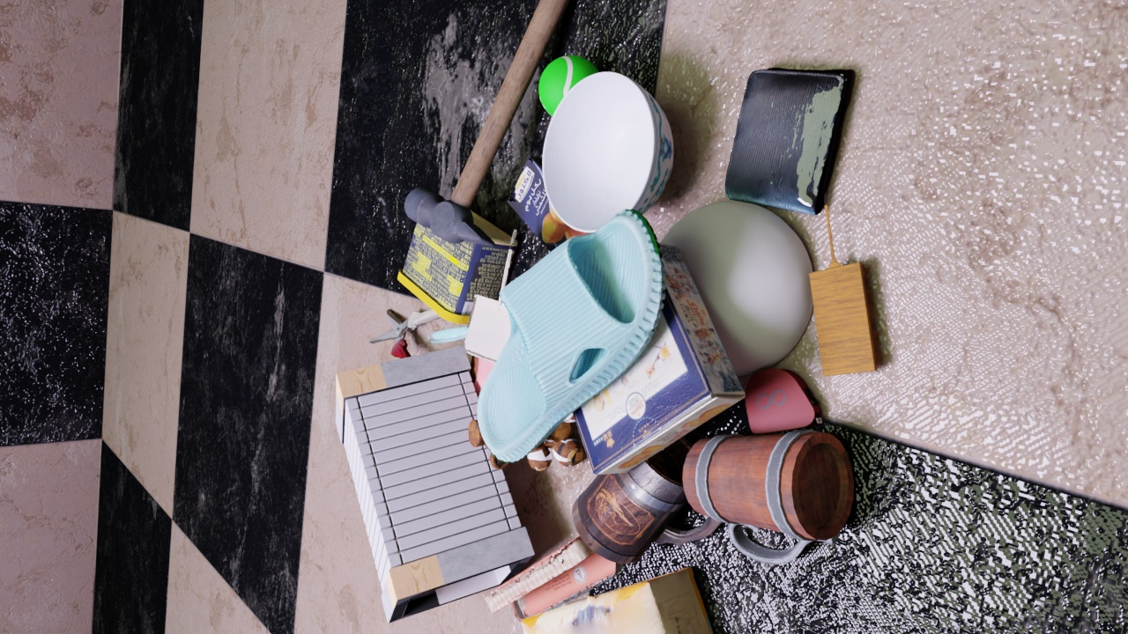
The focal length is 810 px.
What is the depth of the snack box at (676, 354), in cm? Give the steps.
Edges: (661, 245), (734, 404)
Actual size ≈ 14.5 cm
Size in the image = sqrt((734 - 661)^2 + (404 - 245)^2) = 175 px
Depth = focal length * actual size / size in the image = 810 * 14.5 / 175 = 67.1 cm
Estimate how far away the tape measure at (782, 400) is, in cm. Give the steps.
Edges: (744, 401), (817, 401)
Actual size ≈ 6.0 cm
Size in the image = 817 - 744 = 73 px
Depth = focal length * actual size / size in the image = 810 * 6.0 / 73 = 66.6 cm
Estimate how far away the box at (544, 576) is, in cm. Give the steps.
Edges: (487, 605), (590, 550)
Actual size ≈ 12.3 cm
Size in the image = sqrt((590 - 487)^2 + (605 - 550)^2) = 117 px
Depth = focal length * actual size / size in the image = 810 * 12.3 / 117 = 85.2 cm
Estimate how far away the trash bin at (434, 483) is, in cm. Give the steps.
Edges: (401, 358), (462, 596)
Actual size ≈ 27.4 cm
Size in the image = sqrt((462 - 401)^2 + (596 - 358)^2) = 246 px
Depth = focal length * actual size / size in the image = 810 * 27.4 / 246 = 90.2 cm
